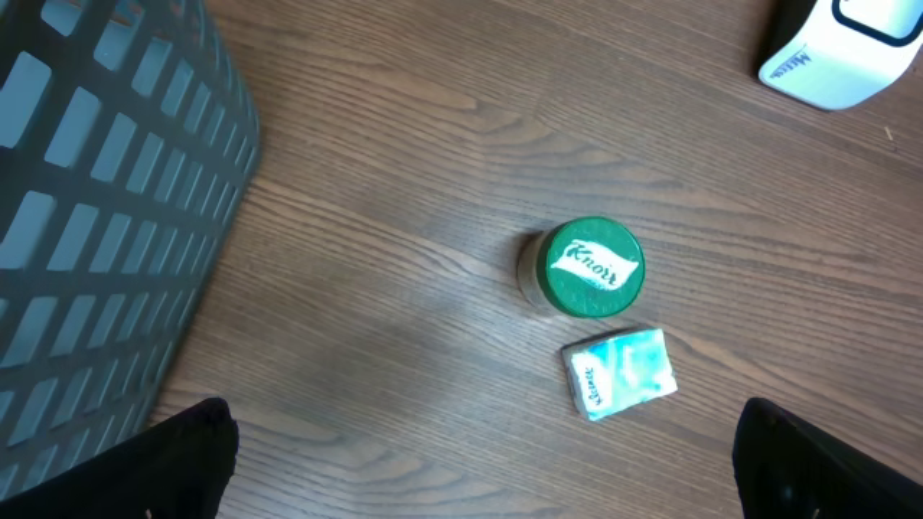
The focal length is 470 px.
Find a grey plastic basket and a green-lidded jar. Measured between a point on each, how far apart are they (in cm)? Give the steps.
Grey plastic basket: pixel (130, 121), depth ≈ 17.9 cm
Green-lidded jar: pixel (581, 268), depth ≈ 29.4 cm
Difference in the image plane ≈ 21.1 cm
Depth difference = 29.4 − 17.9 = 11.5 cm
Total distance = √(difference in the image plane² + depth difference²) = √(21.1² + 11.5²) = 24.0 cm
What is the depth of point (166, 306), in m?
0.274
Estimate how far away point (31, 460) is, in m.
0.193
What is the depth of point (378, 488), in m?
0.355
